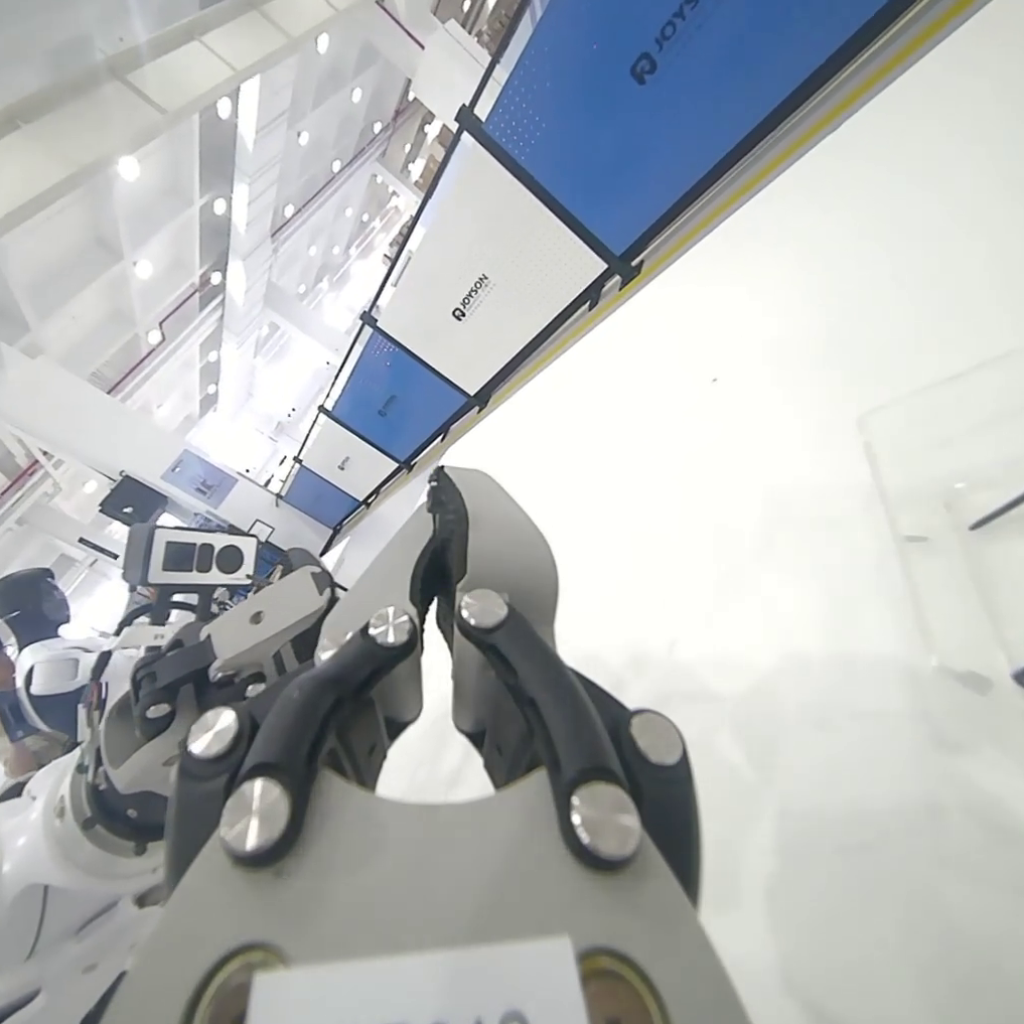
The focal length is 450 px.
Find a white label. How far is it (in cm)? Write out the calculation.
Location: (485, 1002)
Edges: (250, 1000), (583, 1000)
Size in pixels = 583 - 250 = 333 px
Physical size ~ 3.2 cm
Depth = focal length * physical size / size in pixels = 450 * 3.2 / 333 = 4.3 cm
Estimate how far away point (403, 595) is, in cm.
9.5
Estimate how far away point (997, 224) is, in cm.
18.6
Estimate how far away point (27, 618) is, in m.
1.266
